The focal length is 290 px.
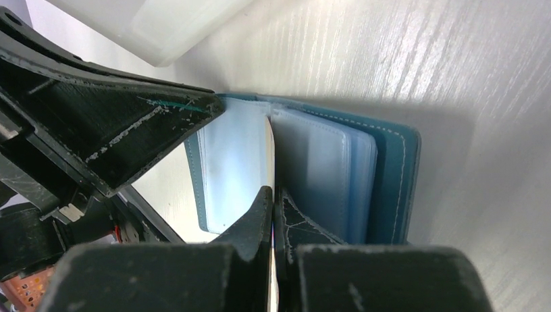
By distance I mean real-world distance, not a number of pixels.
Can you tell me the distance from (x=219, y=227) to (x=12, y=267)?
291 mm

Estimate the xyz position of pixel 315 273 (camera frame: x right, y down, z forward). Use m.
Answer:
(0.004, 0.013, 0.032)

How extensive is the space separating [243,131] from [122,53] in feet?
0.603

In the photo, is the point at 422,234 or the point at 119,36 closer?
the point at 422,234

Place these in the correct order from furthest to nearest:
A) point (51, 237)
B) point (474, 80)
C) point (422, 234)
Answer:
point (51, 237), point (422, 234), point (474, 80)

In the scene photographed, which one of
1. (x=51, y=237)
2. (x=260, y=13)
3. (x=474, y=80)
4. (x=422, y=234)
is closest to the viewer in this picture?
(x=474, y=80)

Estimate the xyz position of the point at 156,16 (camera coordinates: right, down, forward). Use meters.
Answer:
(-0.058, -0.068, 0.142)

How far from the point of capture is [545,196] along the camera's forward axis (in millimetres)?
89

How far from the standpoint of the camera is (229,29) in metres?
0.167

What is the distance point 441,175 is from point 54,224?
1.455 feet

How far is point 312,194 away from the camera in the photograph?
0.140 metres

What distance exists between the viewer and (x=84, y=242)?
15.50 inches

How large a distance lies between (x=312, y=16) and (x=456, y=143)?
0.257 feet

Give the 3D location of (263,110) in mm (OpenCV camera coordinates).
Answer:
(-6, -24, 157)

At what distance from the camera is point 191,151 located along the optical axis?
21.0 cm

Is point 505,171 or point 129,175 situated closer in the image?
point 505,171

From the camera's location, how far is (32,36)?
14.9 cm

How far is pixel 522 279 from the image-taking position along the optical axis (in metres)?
0.099

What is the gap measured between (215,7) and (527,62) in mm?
115

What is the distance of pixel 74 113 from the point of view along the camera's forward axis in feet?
0.478

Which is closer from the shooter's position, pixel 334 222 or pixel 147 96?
pixel 334 222

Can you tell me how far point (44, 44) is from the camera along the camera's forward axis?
0.495ft

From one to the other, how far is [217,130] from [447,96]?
13.2cm
